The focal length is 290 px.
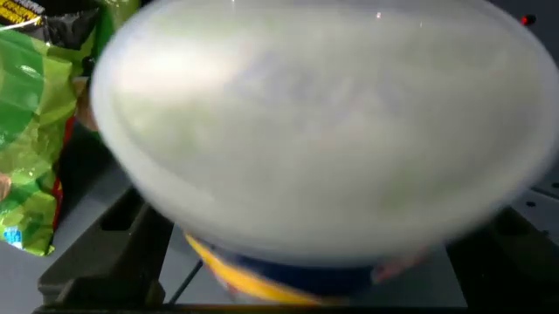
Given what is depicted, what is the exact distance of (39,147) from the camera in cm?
21.7

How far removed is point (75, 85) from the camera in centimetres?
22.7

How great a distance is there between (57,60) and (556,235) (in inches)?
15.55

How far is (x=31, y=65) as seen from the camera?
0.199m

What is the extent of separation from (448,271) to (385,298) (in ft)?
0.185

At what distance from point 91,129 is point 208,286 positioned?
0.186 m

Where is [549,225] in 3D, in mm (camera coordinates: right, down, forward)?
(207, 51, 215)

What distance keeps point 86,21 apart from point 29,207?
15.0cm

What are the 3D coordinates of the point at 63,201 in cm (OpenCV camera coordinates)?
(-19.8, 4.1, 26.4)

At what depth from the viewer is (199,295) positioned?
0.209 m

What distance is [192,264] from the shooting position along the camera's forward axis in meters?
0.223

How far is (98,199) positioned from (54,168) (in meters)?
0.046

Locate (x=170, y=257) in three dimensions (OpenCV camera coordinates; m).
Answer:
(-0.085, 0.080, 0.228)

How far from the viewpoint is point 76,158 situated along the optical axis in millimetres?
296

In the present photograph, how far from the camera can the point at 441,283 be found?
21.3 centimetres

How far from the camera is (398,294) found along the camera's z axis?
208 millimetres

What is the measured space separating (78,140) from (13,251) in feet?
0.408

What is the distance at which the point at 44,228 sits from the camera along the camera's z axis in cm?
23.5
